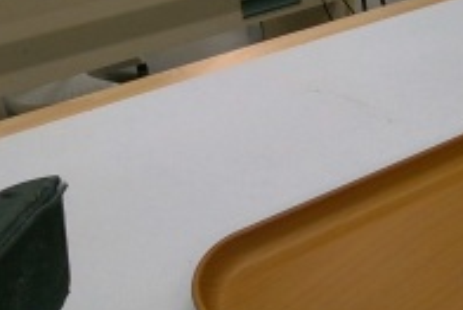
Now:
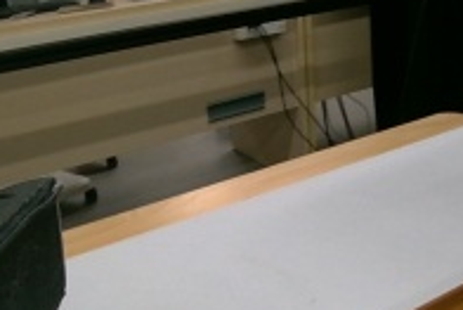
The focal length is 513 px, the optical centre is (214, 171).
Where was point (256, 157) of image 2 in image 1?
hidden
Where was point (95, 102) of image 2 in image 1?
out of view
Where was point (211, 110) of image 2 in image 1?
[244, 4]
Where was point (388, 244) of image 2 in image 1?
out of view
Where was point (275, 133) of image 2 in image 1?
hidden
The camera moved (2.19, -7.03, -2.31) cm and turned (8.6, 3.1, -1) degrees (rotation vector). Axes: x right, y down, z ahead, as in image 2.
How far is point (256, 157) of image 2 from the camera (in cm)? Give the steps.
In image 1: hidden, so can't triangulate
Estimated depth ≈ 214.4 cm
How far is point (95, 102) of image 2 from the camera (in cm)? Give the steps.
In image 1: out of view, so can't triangulate
Estimated depth ≈ 143.5 cm
